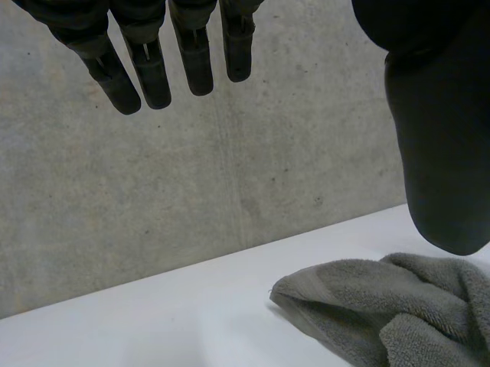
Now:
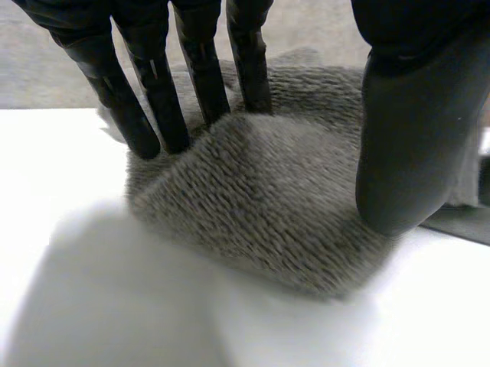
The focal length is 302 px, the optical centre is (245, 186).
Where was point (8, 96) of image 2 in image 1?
[164, 262]
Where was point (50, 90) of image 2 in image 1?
[192, 250]
